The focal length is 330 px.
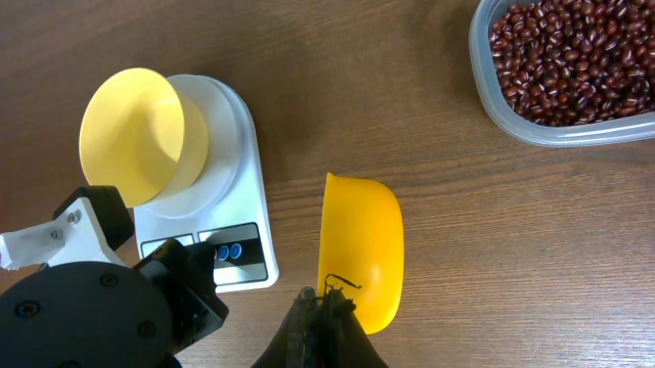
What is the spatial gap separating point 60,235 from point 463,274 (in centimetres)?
28.8

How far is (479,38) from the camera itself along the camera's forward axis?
0.210 meters

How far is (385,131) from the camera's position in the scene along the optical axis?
297 millimetres

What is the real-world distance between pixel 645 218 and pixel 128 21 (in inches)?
21.75

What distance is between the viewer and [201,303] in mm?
216

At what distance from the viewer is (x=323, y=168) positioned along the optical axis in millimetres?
312

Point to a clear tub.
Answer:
(573, 135)

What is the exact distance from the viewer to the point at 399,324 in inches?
11.05

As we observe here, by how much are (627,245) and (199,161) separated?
1.106 feet

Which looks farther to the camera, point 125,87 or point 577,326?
point 125,87

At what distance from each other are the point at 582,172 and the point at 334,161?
19.6 cm

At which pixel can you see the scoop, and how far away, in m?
(360, 245), 0.117 m

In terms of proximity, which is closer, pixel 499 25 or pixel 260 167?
pixel 499 25

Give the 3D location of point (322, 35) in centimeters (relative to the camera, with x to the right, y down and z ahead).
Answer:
(-0.2, -14.5, 32.4)

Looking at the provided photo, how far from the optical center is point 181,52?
0.379 m

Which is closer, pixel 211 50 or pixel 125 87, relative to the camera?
pixel 125 87

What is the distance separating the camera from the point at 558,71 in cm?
21.9

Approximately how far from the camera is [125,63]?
16.00 inches

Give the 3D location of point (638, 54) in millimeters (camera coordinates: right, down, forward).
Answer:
(197, -81, 207)

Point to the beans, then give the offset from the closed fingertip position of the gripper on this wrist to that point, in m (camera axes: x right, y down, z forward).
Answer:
(568, 51), offset (0.160, -0.122, 0.121)
